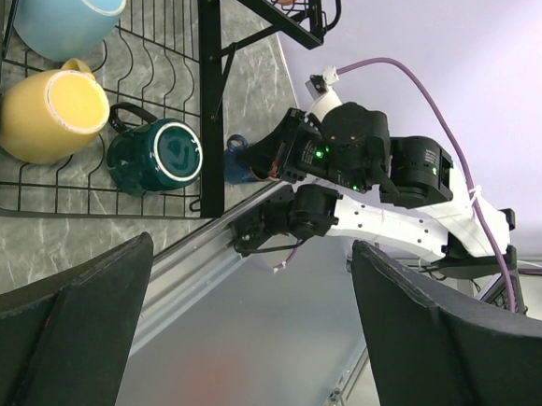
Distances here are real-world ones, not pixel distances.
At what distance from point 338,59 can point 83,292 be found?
2.656ft

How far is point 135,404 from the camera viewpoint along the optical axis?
467mm

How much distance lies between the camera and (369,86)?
31.21 inches

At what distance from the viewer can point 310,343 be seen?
798mm

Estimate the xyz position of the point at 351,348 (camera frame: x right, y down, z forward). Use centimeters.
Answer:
(20.9, 37.8, 94.9)

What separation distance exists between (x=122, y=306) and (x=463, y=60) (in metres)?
0.761

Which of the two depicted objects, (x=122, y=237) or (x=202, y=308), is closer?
(x=122, y=237)

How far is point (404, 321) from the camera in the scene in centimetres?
9.3

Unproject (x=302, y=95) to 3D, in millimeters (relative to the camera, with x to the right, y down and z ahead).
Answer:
(73, -252, 858)

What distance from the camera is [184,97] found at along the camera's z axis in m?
0.564

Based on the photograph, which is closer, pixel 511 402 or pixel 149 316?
pixel 511 402

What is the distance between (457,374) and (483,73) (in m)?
0.759

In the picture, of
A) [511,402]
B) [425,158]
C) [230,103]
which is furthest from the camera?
[230,103]

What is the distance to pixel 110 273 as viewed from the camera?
109 mm

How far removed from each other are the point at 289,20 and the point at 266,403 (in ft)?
2.064

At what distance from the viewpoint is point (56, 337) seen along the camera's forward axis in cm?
8.1

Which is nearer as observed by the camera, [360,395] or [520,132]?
[520,132]

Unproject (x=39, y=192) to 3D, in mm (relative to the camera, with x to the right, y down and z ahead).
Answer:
(-255, -11, 396)

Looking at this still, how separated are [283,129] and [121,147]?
0.710 feet

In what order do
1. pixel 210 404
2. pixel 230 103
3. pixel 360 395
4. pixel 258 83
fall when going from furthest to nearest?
1. pixel 360 395
2. pixel 258 83
3. pixel 230 103
4. pixel 210 404

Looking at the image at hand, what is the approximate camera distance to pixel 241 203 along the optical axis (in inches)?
26.21

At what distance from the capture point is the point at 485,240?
52.7 centimetres

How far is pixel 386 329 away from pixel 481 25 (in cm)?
73.1
